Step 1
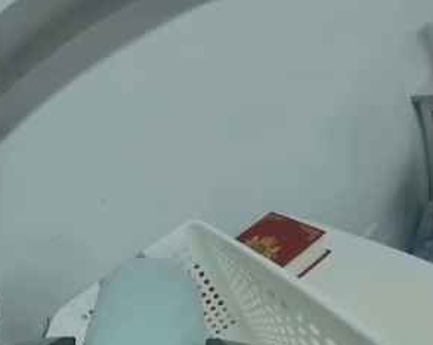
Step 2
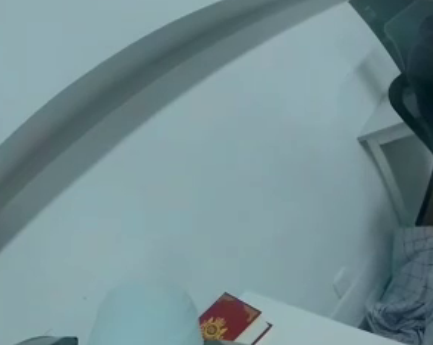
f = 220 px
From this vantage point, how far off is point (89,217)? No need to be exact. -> ~58 cm.
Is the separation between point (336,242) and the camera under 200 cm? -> Yes.
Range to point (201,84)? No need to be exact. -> ~83 cm.
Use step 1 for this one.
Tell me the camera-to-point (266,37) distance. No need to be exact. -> ~67 cm.
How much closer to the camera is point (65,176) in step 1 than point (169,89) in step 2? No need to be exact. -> 30 cm.
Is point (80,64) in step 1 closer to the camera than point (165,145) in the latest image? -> Yes.
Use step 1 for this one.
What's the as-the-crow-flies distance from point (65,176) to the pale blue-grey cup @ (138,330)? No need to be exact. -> ~54 cm.
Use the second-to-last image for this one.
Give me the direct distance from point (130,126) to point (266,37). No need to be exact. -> ~48 cm.
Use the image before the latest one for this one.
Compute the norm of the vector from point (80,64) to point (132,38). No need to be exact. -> ~15 cm.
